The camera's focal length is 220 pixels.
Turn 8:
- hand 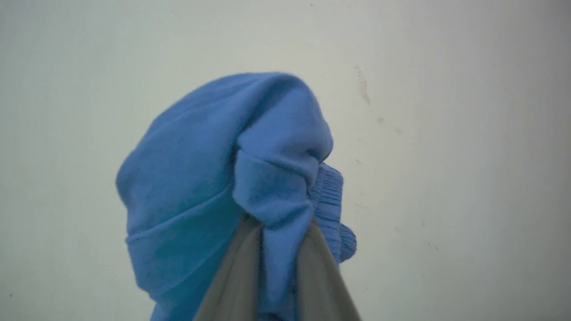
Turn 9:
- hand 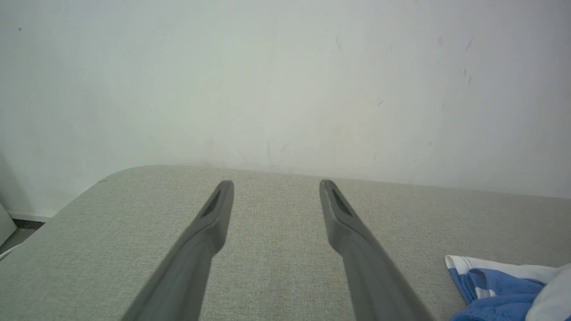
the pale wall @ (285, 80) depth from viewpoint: 18.1 in.
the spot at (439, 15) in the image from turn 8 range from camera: 19.7 in.
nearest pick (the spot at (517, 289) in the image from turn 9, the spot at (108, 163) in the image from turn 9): The spot at (517, 289) in the image from turn 9.
